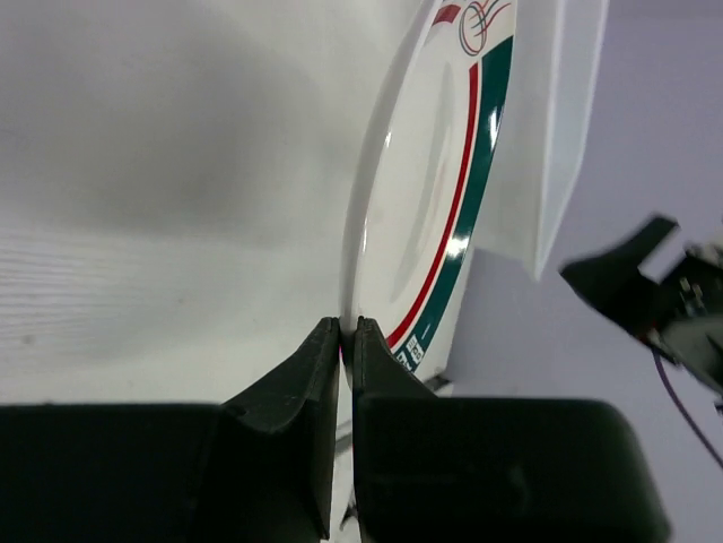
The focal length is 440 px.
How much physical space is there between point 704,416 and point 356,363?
0.855 m

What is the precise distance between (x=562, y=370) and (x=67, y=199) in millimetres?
827

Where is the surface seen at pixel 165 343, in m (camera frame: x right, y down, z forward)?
(-0.128, 0.042, 0.282)

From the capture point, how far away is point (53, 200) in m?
0.209

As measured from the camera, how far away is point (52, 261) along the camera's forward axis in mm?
214

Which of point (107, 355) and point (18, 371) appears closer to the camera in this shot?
point (18, 371)

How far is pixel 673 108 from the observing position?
73.7 cm

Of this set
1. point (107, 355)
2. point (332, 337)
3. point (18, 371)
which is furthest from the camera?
point (107, 355)

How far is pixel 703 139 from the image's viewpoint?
72.1 centimetres

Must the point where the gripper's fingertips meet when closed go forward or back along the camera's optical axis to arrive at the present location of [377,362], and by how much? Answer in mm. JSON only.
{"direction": "back", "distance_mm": 49}

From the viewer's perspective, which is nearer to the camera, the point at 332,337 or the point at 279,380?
the point at 279,380

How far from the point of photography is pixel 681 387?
72.2 cm

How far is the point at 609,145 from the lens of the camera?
0.782 m

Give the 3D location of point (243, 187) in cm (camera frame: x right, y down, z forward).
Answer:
(-8.6, -6.4, 31.4)

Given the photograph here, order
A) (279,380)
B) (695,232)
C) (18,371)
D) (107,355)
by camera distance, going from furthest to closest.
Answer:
(695,232) > (107,355) > (18,371) > (279,380)

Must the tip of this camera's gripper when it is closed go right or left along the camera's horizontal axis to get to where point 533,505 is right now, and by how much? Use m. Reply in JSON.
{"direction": "right", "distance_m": 0.017}

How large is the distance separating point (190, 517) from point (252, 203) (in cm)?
30.9

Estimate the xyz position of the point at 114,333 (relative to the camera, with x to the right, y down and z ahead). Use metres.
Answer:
(-0.143, 0.032, 0.250)

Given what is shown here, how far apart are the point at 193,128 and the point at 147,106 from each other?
3.2 cm

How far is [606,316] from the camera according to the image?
0.348 m

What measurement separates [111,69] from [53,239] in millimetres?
90

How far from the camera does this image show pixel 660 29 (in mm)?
744

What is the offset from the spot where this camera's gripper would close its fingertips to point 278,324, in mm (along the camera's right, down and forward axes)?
(-69, 24, 233)

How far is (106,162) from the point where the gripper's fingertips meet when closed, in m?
0.168

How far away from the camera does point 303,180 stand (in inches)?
14.66

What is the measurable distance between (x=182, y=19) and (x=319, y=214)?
0.189 m

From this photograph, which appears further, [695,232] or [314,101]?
[695,232]
